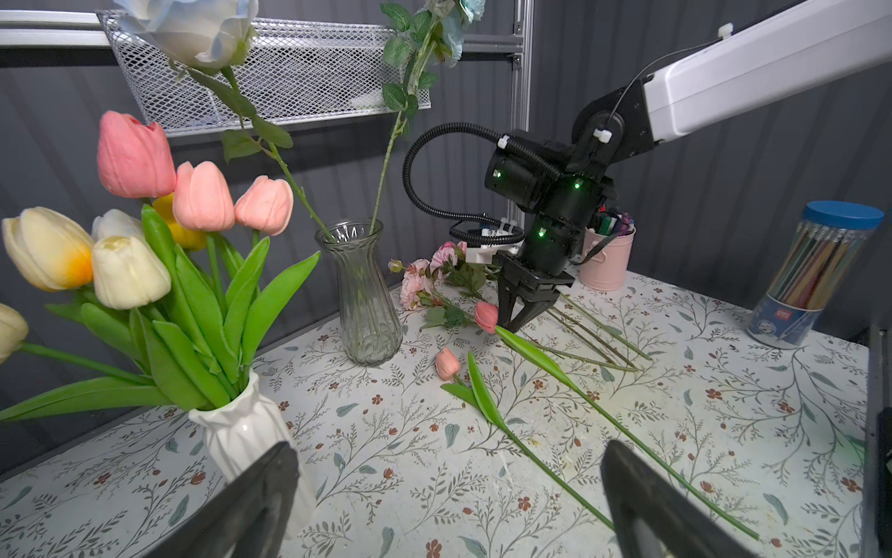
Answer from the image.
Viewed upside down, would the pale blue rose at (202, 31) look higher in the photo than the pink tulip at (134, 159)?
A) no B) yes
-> A
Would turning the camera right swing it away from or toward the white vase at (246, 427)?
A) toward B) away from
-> B
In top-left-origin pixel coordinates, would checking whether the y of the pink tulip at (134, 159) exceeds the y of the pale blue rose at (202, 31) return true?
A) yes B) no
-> A
